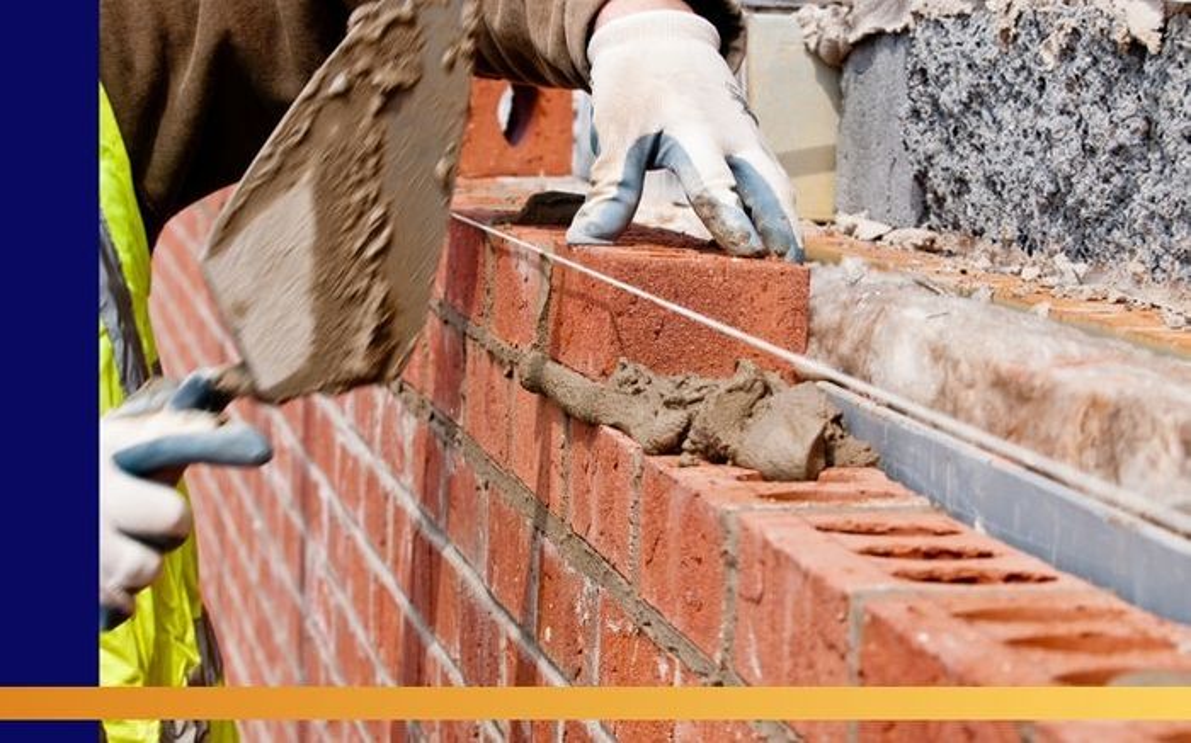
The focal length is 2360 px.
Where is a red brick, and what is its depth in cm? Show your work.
Pixel: (655, 327)
Edges: (553, 306), (805, 310)
Size in pixels = sqrt((805 - 553)^2 + (310 - 306)^2) = 252 px
Actual size: about 10.9 cm
Depth = focal length * actual size / size in pixels = 2360 * 10.9 / 252 = 102.1 cm
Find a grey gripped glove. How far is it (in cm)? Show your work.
Pixel: (153, 475)
Edges: (99, 624), (205, 373)
Size in pixels = sqrt((205 - 99)^2 + (624 - 373)^2) = 272 px
Actual size: about 10.9 cm
Depth = focal length * actual size / size in pixels = 2360 * 10.9 / 272 = 94.6 cm
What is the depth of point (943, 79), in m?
1.23
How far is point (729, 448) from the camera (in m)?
0.93
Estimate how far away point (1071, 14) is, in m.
1.10
